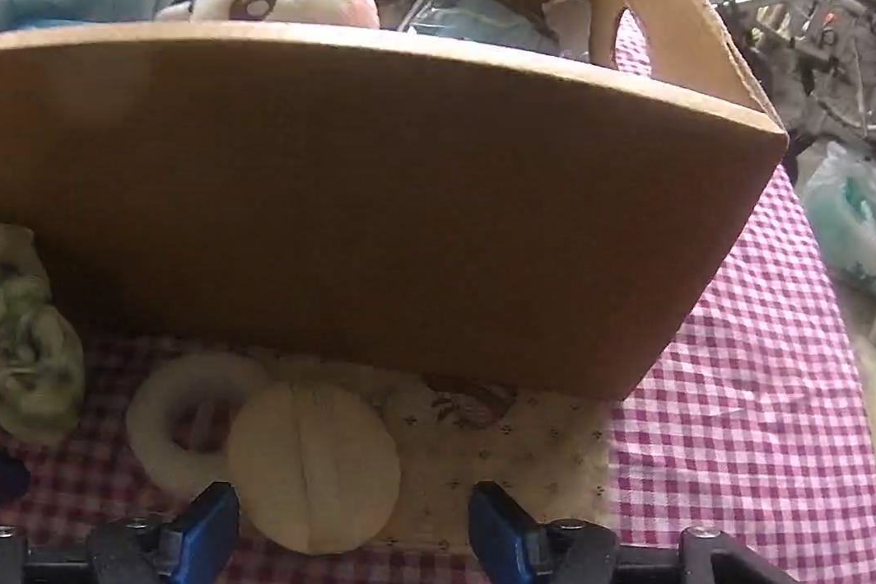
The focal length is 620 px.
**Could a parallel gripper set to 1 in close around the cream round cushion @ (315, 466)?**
no

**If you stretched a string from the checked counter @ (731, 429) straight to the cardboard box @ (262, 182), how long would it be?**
Best guess: 19.1 cm.

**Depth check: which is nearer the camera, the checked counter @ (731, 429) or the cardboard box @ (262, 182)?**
The cardboard box is nearer.

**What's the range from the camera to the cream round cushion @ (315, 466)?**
Roughly 17.7 cm from the viewpoint.

